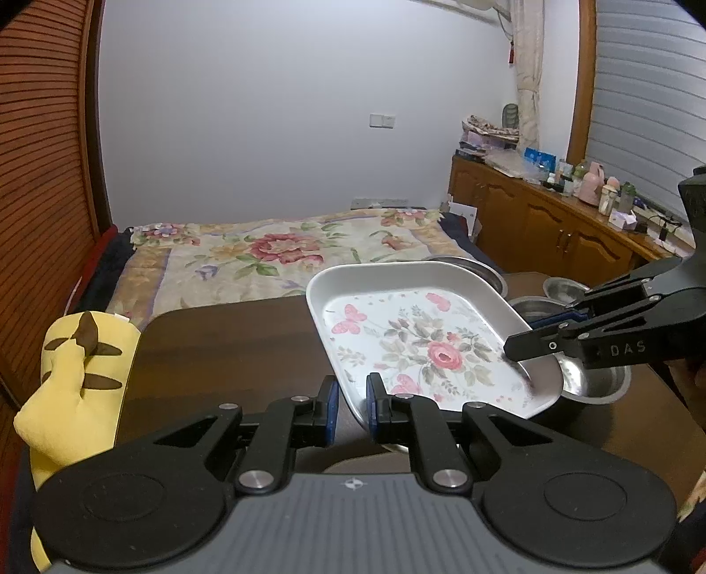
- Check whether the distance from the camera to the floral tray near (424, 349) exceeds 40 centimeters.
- no
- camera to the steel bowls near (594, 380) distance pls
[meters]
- 0.298 meters
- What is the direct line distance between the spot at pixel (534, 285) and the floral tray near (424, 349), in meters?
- 0.423 meters
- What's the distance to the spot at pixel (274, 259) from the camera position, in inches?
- 43.2 inches
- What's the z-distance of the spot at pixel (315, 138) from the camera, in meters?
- 1.919 meters
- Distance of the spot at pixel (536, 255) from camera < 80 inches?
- yes
